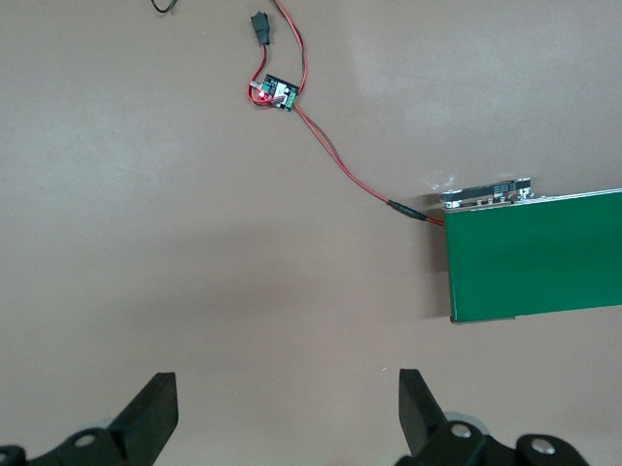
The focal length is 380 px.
[request] tcp to the small circuit board at [277, 89] along the approach axis, how far
A rough figure will do.
[reply] About 37 centimetres.
[request] Compute the up-down displacement of the small circuit board at [277, 89] from the gripper's pointing axis in the tool frame. A rough figure will do.
[reply] 23 centimetres up.
[request] The small circuit board at [277, 89] is on the left or the right of the end effector?
[reply] Left.
